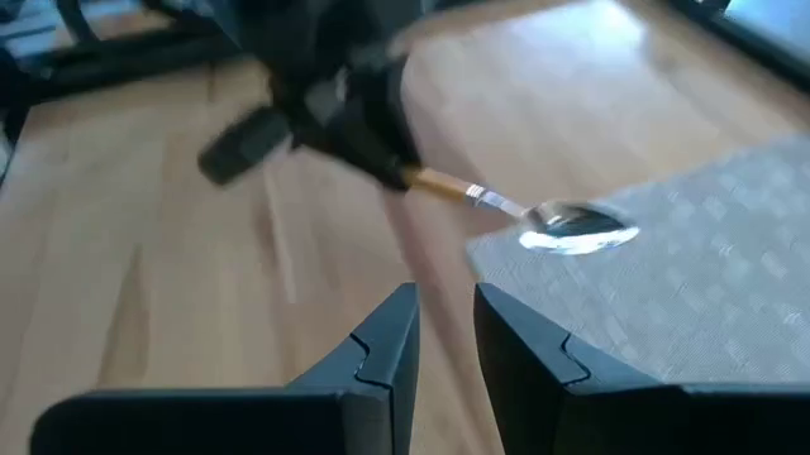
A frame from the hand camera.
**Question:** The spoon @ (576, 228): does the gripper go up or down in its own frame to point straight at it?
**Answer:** For pointing at the spoon @ (576, 228), the required vertical shift in the gripper's frame is down.

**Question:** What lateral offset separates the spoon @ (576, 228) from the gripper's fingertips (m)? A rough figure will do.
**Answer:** For the spoon @ (576, 228): 0.11 metres to the right.

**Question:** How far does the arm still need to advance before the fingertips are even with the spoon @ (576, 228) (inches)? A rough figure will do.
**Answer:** About 8 inches, forward only.

